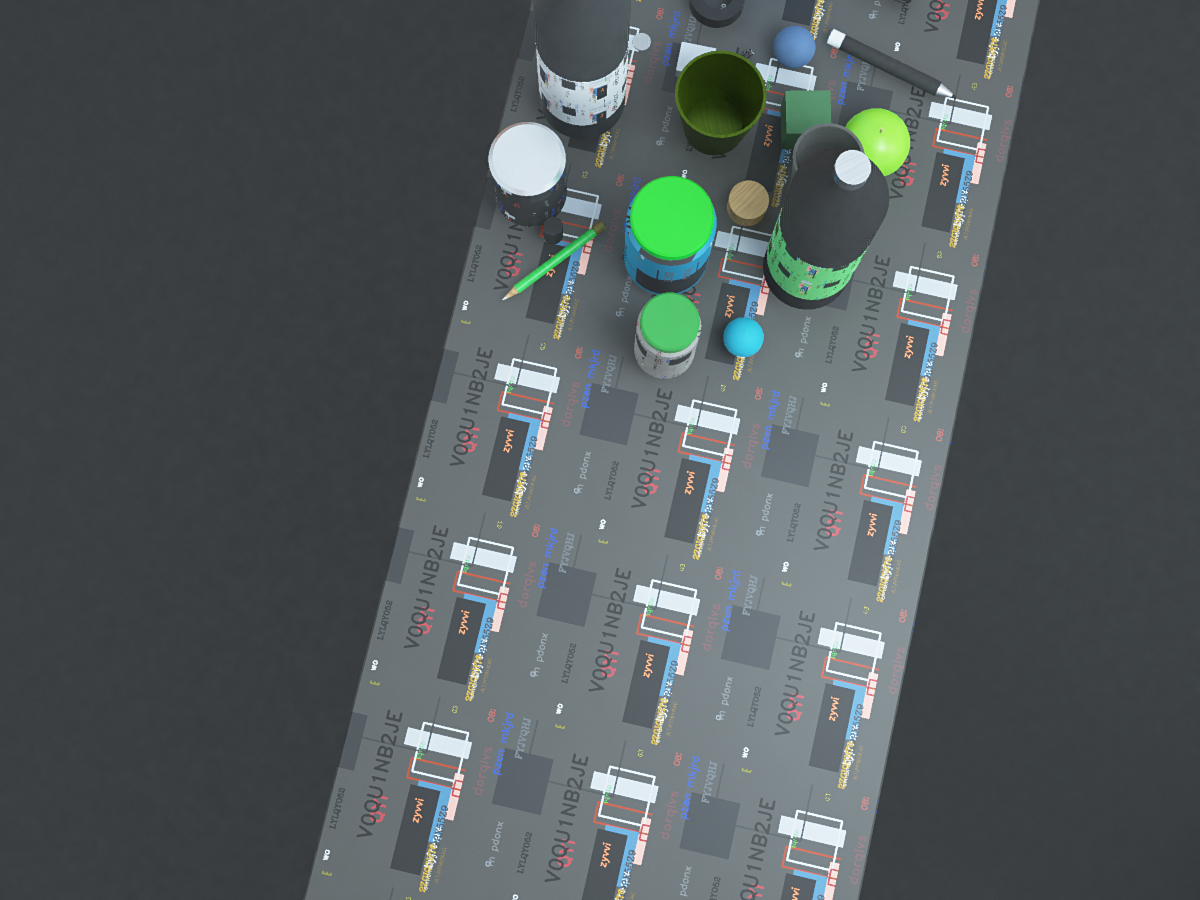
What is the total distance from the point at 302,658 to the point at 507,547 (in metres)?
0.924

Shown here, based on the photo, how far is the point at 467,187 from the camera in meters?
2.655

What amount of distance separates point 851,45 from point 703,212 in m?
0.296

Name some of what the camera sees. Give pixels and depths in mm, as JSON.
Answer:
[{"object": "jar", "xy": [669, 235], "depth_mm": 1615}, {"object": "coin", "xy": [641, 41], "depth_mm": 1789}]

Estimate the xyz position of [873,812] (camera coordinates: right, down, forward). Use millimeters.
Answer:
(263, 348, 1664)

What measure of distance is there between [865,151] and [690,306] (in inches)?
10.19

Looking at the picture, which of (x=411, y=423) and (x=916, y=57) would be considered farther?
(x=411, y=423)

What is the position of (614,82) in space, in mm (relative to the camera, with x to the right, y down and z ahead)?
(14, -351, 1654)

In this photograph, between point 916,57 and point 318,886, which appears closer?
point 318,886

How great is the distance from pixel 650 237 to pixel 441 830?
598mm

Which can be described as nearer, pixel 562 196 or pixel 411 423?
pixel 562 196

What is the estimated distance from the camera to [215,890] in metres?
2.479

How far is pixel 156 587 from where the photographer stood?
2.550m

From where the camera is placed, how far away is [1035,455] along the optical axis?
2.593 m

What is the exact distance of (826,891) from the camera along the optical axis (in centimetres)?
165.1

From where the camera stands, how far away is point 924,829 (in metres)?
2.502

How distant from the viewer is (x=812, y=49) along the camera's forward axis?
175.7 centimetres

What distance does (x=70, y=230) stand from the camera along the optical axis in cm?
263.9
